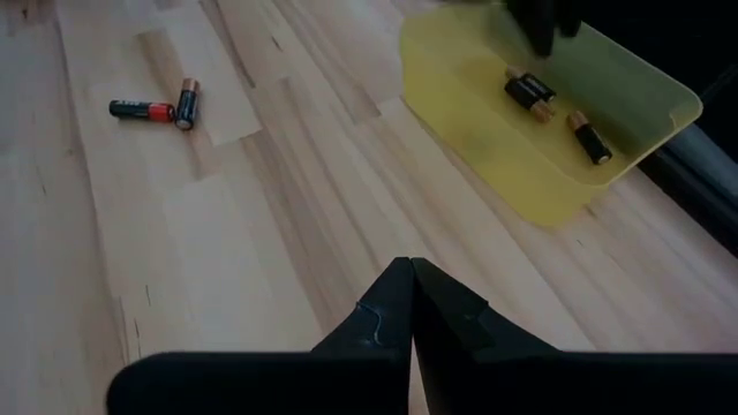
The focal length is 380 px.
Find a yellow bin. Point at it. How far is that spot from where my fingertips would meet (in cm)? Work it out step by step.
Where the fingertips would meet: at (408, 274), depth: about 10.9 cm
Yellow bin: at (462, 42), depth: about 33.6 cm
Ahead = object depth - fingertip depth = 33.6 - 10.9 = 22.7 cm
Right of the fingertips: about 7.1 cm
Down from the fingertips: about -17.0 cm
Distance = sqrt(ahead^2 + right^2 + down^2) = sqrt(22.7^2 + 7.1^2 + (-17.0)^2) = 29.2 cm
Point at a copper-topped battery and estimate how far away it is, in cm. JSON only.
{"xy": [590, 140], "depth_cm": 29.5}
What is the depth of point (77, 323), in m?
0.23
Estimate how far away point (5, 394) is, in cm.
20.9
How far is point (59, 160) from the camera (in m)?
0.29
